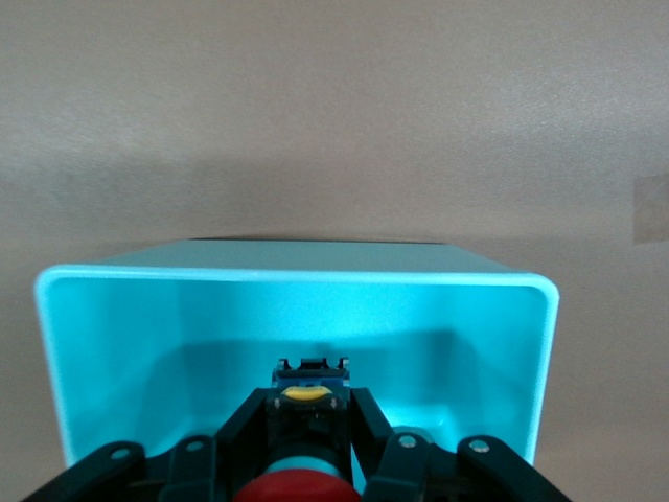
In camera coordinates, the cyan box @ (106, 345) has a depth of 5.3 in.
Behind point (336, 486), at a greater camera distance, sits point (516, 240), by 2.9 in.
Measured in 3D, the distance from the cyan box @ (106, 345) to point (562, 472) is 8.6 in.
